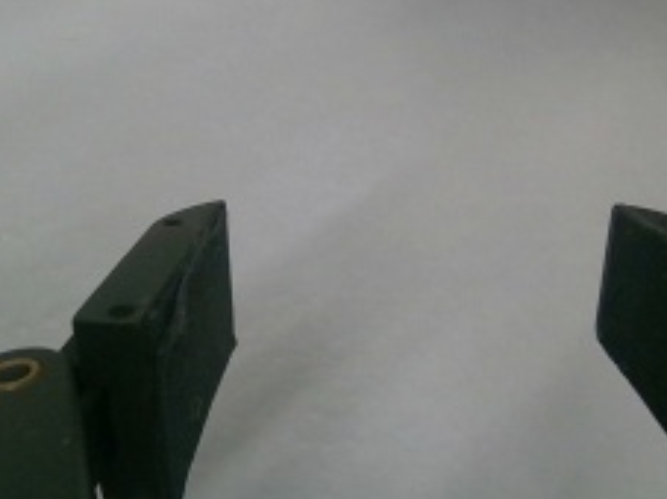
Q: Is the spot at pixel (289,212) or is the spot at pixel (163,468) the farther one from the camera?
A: The spot at pixel (289,212).
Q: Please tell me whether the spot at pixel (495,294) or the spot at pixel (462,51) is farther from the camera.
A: The spot at pixel (462,51).
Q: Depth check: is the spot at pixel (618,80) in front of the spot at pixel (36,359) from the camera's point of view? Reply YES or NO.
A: NO.
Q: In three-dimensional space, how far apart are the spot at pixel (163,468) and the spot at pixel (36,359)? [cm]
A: 1.9 centimetres.
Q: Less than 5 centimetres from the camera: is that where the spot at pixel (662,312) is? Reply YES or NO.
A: NO.
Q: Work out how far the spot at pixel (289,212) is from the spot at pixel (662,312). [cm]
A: 9.6 centimetres.
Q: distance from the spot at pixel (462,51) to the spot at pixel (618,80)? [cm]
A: 5.5 centimetres.
